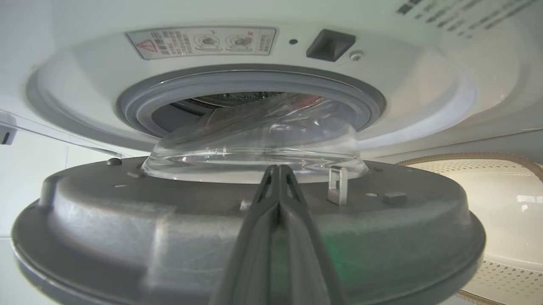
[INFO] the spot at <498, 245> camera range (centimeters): 34.0
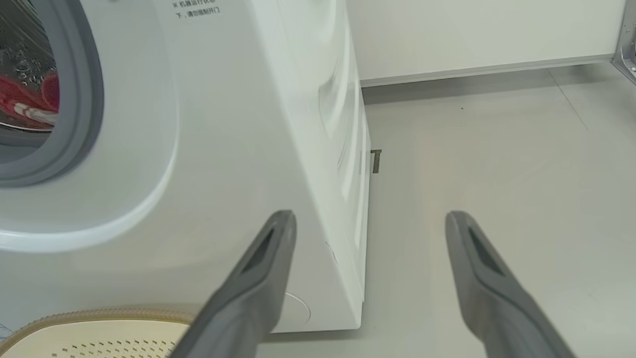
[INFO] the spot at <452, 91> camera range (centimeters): 88.5
